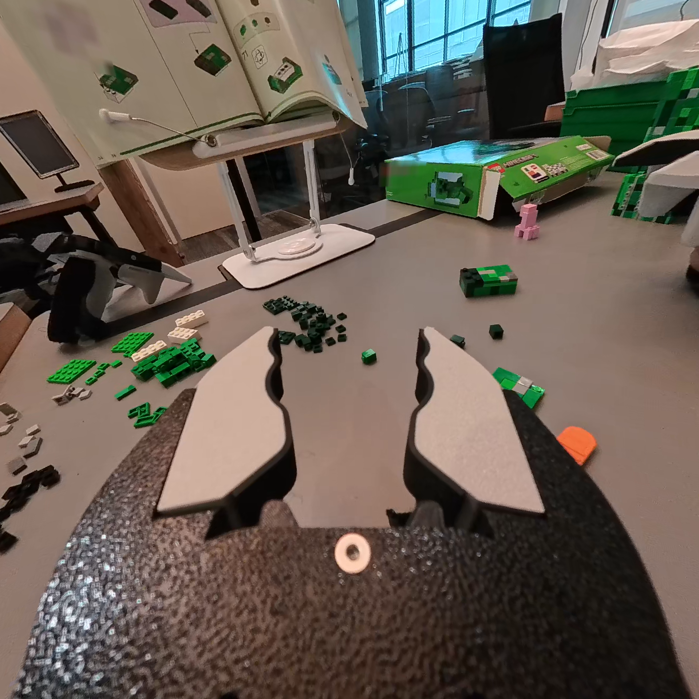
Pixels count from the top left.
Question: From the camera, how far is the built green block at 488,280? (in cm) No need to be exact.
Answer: That's 29 centimetres.

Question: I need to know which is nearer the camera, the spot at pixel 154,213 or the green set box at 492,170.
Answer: The green set box at 492,170, by the look of it.

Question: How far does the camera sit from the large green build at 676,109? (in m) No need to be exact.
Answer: It's roughly 0.33 metres from the lens.

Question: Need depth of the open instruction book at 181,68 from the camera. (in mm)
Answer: I'd say 294 millimetres.

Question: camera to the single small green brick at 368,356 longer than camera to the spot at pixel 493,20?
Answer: No

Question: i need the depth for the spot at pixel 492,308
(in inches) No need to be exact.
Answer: About 11 inches.

